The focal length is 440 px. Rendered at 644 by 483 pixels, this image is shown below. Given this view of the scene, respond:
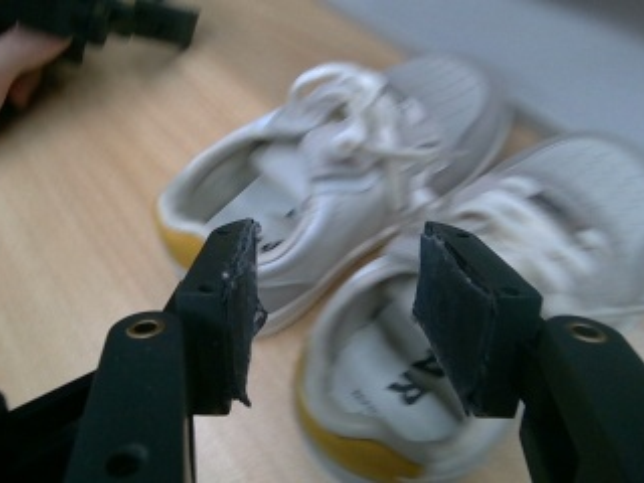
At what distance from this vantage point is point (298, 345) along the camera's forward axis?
0.18m

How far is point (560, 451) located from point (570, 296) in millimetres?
50

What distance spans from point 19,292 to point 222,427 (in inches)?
5.27

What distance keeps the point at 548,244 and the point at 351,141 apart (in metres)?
0.07

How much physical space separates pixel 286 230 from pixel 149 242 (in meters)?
0.08

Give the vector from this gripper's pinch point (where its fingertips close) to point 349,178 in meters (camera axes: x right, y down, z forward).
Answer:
(0.005, -0.027, 0.030)

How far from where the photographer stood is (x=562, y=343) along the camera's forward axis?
6.4 cm

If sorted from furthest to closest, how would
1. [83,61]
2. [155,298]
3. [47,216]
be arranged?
[83,61]
[47,216]
[155,298]

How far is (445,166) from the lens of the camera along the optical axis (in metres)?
0.17

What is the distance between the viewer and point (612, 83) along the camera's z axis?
20.3 centimetres

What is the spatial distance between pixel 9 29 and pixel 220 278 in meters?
0.25

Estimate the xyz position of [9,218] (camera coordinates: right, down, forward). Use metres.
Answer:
(-0.180, -0.013, 0.242)

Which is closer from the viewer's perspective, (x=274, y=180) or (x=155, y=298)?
(x=274, y=180)

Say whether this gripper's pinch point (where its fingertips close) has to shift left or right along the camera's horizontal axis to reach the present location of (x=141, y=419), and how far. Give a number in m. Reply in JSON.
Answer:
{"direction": "left", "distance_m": 0.026}

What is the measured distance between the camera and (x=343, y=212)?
0.473ft

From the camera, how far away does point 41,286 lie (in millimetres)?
218

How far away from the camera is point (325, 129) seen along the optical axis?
14.5 cm

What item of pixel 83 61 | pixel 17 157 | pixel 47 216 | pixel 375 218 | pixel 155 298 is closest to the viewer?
pixel 375 218

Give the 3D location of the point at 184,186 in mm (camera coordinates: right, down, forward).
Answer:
(-49, -20, 154)

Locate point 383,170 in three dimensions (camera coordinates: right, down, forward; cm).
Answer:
(2.0, -2.4, 14.8)

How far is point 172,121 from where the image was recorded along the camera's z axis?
0.25 metres

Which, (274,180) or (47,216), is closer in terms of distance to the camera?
(274,180)

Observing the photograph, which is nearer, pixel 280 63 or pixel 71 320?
pixel 71 320

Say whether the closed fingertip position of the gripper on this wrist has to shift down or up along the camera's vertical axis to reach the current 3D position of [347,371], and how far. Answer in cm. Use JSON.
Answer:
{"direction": "down", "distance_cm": 3.8}

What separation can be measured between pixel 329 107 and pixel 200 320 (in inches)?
3.84

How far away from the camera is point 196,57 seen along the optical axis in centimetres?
27.5

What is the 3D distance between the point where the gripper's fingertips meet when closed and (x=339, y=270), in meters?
0.06
